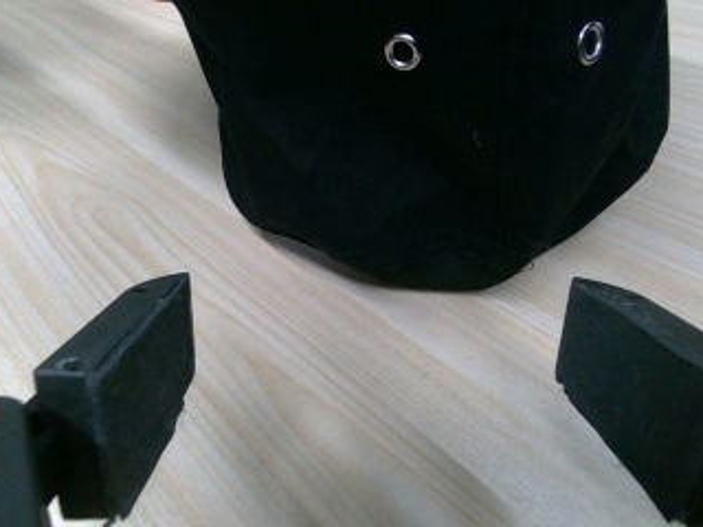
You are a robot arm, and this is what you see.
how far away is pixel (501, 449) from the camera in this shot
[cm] 12.7 cm
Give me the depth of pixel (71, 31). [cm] 32.8 cm
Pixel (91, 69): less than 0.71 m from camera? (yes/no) Yes
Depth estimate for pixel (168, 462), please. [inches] 4.9 in
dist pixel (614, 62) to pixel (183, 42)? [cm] 27.5 cm
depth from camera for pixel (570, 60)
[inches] 4.7 in
